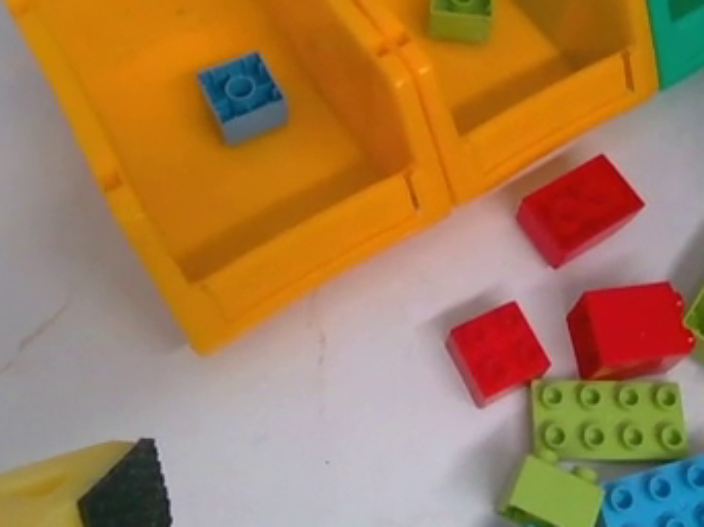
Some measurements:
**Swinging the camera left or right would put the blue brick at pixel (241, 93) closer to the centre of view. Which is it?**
left

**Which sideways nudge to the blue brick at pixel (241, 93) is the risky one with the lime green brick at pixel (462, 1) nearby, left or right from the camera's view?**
right

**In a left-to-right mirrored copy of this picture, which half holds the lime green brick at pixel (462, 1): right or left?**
left

